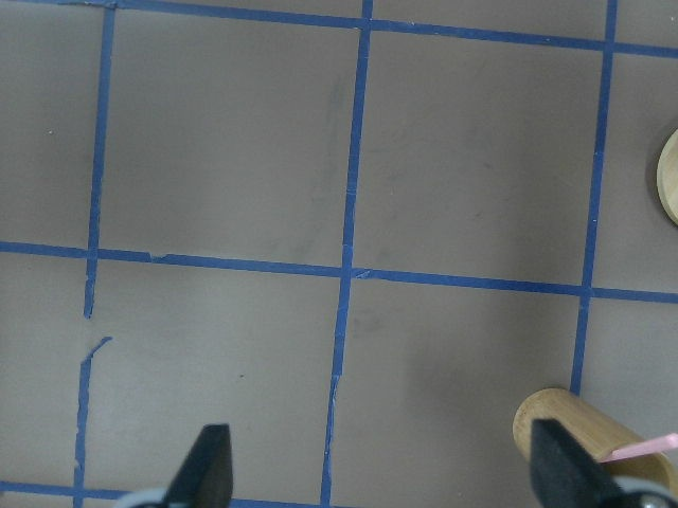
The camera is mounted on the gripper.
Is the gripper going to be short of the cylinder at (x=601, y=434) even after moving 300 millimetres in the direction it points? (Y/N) N.
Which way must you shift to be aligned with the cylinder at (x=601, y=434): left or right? right
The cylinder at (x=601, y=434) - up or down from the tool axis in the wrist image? down
